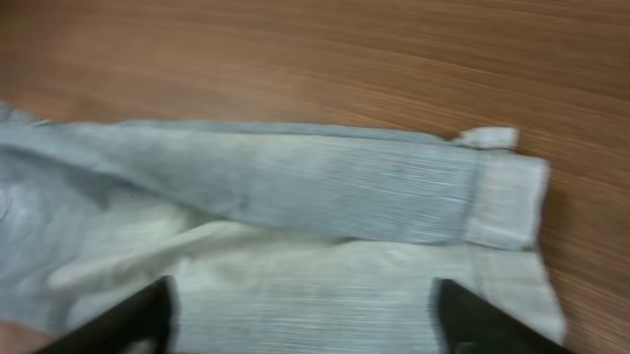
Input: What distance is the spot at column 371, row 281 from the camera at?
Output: 22.7 cm.
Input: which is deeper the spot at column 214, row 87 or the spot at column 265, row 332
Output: The spot at column 214, row 87.
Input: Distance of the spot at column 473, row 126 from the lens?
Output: 24.7 cm.
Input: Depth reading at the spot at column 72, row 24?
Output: 46.6 cm.
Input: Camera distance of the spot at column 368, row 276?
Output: 22.9 cm.
